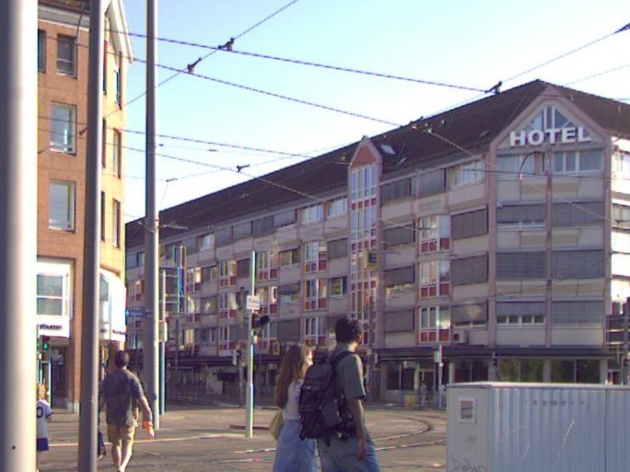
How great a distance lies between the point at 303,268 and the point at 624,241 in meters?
24.3

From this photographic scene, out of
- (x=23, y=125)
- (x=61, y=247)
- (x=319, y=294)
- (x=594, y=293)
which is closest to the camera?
(x=23, y=125)

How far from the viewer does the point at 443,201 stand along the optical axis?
66025mm

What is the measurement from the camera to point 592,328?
2407 inches

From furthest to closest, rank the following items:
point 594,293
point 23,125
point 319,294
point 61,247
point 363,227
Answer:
point 319,294
point 363,227
point 594,293
point 61,247
point 23,125

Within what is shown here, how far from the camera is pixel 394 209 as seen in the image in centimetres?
6957

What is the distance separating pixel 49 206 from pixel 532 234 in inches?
1242

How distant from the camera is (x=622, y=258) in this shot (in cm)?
6355

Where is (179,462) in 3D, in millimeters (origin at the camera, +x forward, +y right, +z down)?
(14161, -2130, 3452)

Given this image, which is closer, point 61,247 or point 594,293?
point 61,247

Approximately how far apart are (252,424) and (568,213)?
5692cm

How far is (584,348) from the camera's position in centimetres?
6115

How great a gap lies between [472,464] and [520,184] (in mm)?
58854

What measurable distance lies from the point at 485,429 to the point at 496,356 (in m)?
67.9

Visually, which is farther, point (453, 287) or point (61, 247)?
point (453, 287)

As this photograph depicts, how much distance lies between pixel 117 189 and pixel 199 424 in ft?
71.6

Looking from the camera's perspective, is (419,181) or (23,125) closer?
(23,125)

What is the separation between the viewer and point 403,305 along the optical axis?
2684 inches

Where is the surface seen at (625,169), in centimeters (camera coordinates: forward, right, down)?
(6439, 1907, -371)

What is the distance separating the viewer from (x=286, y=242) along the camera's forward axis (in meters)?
80.6

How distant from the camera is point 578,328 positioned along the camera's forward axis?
6125cm

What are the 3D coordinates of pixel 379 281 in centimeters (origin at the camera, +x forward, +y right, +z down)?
(7067, 461, 332)

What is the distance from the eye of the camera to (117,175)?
4408 cm
